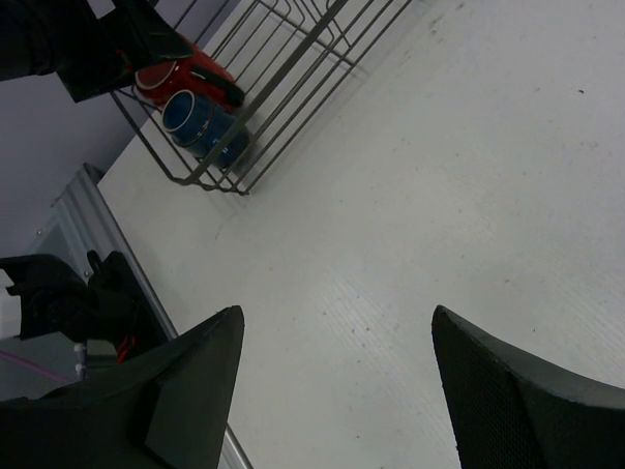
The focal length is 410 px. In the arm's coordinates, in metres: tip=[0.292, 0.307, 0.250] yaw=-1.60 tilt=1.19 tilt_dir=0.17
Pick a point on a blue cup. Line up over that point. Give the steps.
Blue cup: pixel (197, 123)
Where the gripper would land: (456, 340)
Offset right in the picture ~ -0.230 m
Offset up in the picture ~ 0.220 m
Picture right, in the arm's axes = (cos(yaw), sin(yaw)) = (cos(-1.60), sin(-1.60)) = (-0.029, -1.000)
Picture up, in the arm's axes = (-sin(yaw), cos(yaw)) = (1.000, -0.029)
Move = offset right * picture right + offset up * picture up = -0.230 * (-0.029, -1.000) + 0.220 * (1.000, -0.029) = (0.227, 0.224) m
Target = tip + move = (0.292, 0.307) + (0.227, 0.224) = (0.519, 0.531) m
Distance to move = sqrt(0.227**2 + 0.224**2) = 0.319 m
Lined up already (within 0.02 m)? 0.319 >= 0.02, so no
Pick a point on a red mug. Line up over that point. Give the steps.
Red mug: pixel (197, 72)
Where the gripper would land: (456, 340)
Offset right in the picture ~ -0.243 m
Offset up in the picture ~ 0.290 m
Picture right, in the arm's axes = (cos(yaw), sin(yaw)) = (cos(-1.60), sin(-1.60)) = (-0.029, -1.000)
Picture up, in the arm's axes = (-sin(yaw), cos(yaw)) = (1.000, -0.029)
Move = offset right * picture right + offset up * picture up = -0.243 * (-0.029, -1.000) + 0.290 * (1.000, -0.029) = (0.297, 0.235) m
Target = tip + move = (0.292, 0.307) + (0.297, 0.235) = (0.589, 0.542) m
Distance to move = sqrt(0.297**2 + 0.235**2) = 0.379 m
Lined up already (within 0.02 m)? 0.379 >= 0.02, so no
